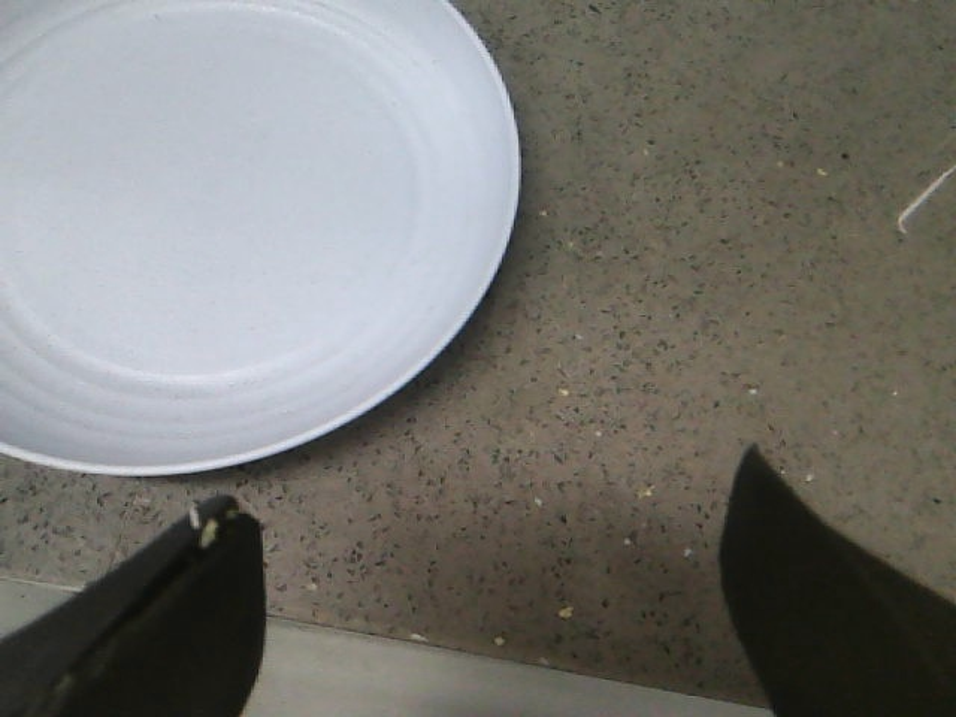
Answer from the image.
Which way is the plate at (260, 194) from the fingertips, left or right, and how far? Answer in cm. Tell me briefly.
Close to 8.4 centimeters to the left.
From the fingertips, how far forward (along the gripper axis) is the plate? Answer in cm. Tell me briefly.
Around 18.1 centimeters to go.
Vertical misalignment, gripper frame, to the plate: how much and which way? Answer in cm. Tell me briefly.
2.5 centimeters up in the wrist view.
